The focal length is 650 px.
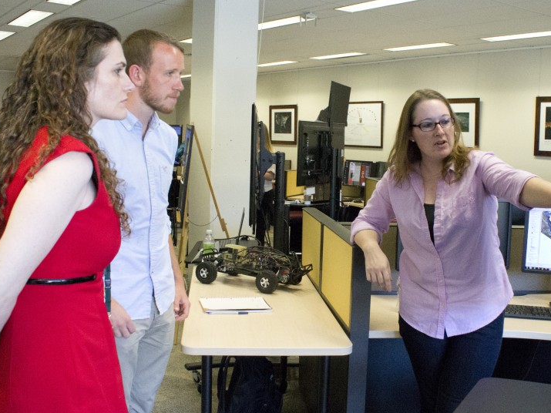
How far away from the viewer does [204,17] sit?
548 centimetres

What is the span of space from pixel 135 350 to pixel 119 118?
0.77 meters

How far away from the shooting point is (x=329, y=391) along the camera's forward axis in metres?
2.50

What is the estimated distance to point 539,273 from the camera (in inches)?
106

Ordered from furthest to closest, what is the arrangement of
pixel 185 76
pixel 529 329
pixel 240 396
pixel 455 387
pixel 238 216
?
1. pixel 185 76
2. pixel 238 216
3. pixel 240 396
4. pixel 529 329
5. pixel 455 387

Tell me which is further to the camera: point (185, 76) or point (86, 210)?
point (185, 76)

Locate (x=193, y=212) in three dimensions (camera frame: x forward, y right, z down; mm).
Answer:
(5741, -719, 51)

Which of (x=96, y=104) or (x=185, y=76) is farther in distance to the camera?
(x=185, y=76)

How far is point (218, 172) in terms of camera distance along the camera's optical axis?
5.41 metres

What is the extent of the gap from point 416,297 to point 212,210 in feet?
12.0

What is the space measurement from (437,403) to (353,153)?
866 centimetres

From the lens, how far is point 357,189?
8557 millimetres

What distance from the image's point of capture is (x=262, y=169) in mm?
3145

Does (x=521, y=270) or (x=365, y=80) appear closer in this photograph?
(x=521, y=270)

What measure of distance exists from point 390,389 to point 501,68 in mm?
6061

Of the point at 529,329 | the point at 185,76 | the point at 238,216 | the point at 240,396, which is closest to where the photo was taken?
the point at 529,329

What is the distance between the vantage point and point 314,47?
844 centimetres

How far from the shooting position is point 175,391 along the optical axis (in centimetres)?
343

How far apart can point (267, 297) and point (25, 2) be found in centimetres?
497

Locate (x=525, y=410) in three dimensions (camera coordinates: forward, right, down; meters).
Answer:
(1.06, 0.42, 0.34)

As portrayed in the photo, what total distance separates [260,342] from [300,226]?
3.79 m

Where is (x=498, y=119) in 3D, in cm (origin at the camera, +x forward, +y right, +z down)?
(801, 281, -110)

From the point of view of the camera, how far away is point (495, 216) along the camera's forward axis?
1865mm
